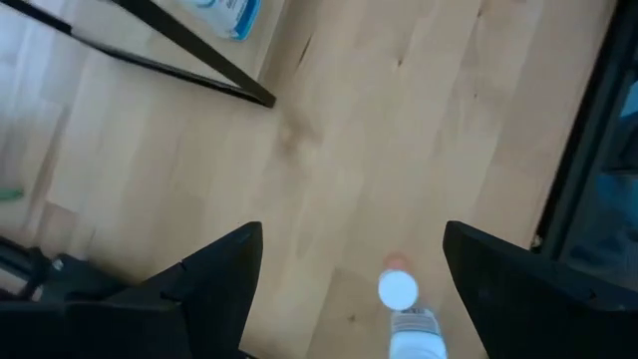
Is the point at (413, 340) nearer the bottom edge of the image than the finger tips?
yes
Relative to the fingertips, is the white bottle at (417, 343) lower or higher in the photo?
lower
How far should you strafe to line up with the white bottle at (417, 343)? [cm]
right 5.3
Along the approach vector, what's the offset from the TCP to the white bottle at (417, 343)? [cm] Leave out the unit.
6.7
